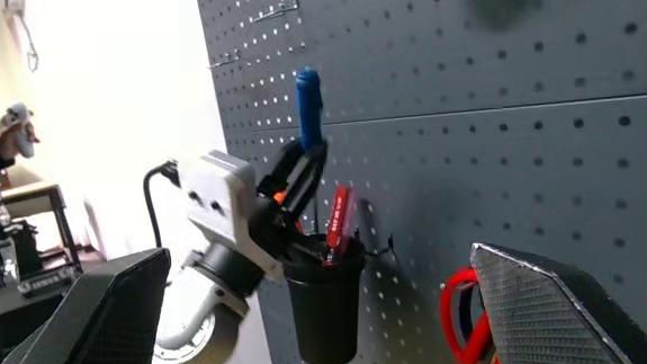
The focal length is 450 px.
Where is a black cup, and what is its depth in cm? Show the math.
Pixel: (330, 342)
Edge pixels: (293, 313), (358, 300)
Apparent span = √((358 - 293)² + (313 - 300)²) = 66 px
Physical span ≈ 6.3 cm
Depth = focal length × physical span / apparent span = 450 × 6.3 / 66 = 43.0 cm
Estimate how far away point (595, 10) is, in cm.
23.7
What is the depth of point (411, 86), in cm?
35.6
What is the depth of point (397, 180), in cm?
40.3
